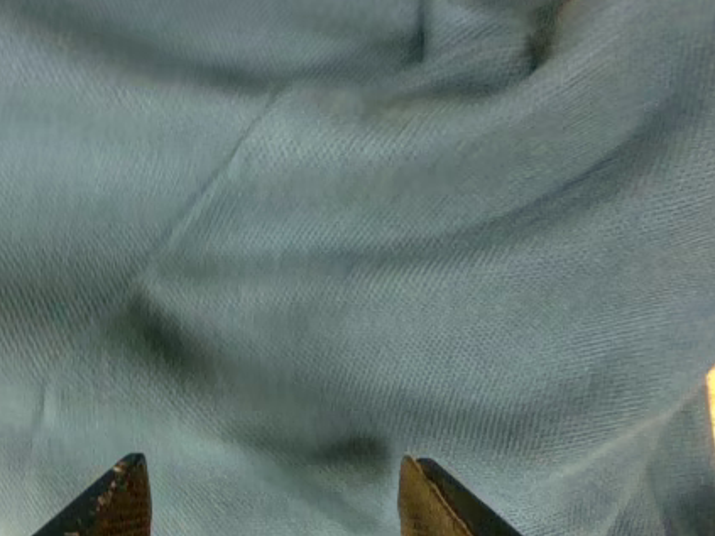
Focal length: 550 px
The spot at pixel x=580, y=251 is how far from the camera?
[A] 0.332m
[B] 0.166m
B
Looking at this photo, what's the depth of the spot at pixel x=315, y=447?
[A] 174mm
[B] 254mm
A
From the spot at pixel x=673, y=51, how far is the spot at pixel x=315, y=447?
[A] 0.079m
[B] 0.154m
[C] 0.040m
B
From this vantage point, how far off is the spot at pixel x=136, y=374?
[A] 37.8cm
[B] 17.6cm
B
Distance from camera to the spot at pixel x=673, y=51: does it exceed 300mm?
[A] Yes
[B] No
B
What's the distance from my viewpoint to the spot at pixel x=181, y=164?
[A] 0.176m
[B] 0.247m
A
